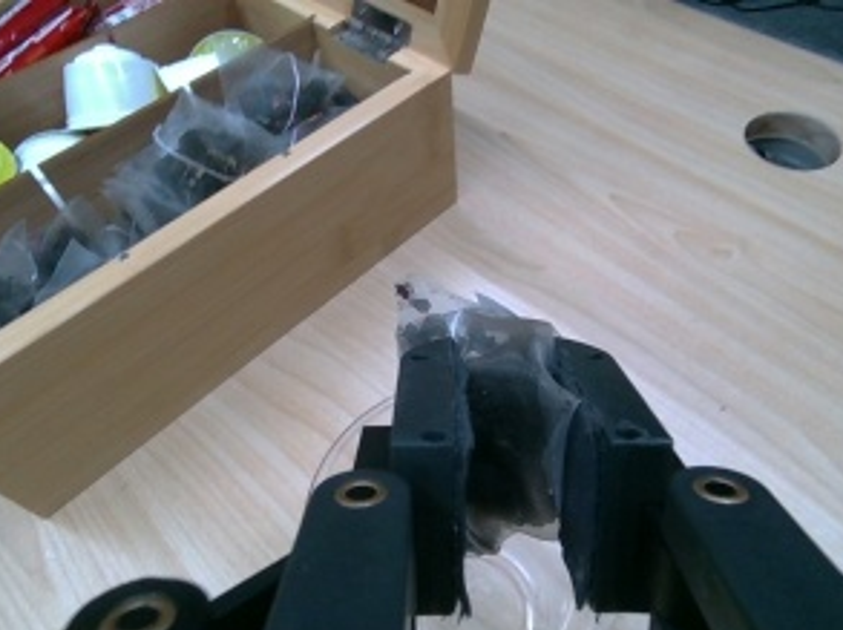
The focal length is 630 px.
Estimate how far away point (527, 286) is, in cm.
28.9
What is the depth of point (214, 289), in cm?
23.4
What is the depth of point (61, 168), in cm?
24.3
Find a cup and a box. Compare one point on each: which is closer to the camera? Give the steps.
Cup: pixel (110, 84), depth ≈ 27.4 cm
Box: pixel (47, 401), depth ≈ 20.7 cm
Depths: 20.7 < 27.4
Closer: box
